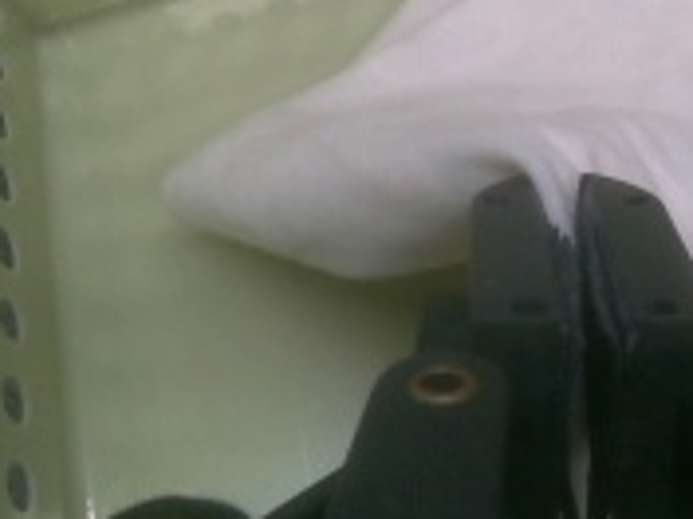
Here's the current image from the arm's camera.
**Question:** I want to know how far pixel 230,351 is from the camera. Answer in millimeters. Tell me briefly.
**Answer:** Approximately 181 mm.

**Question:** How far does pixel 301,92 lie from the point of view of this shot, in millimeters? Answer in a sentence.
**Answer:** I'd estimate 188 mm.

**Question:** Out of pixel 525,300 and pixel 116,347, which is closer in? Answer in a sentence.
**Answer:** I'd say pixel 525,300.

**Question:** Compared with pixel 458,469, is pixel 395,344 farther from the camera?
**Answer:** Yep.

